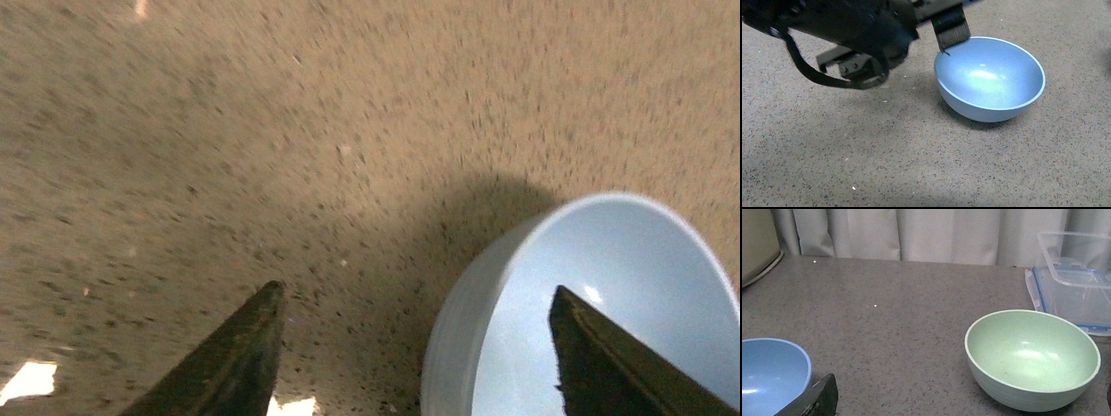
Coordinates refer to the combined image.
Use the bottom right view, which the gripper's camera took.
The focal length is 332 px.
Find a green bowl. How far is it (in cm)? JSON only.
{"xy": [1032, 358], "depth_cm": 39.6}
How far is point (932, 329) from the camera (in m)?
0.471
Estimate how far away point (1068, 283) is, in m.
0.429
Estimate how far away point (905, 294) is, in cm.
56.1
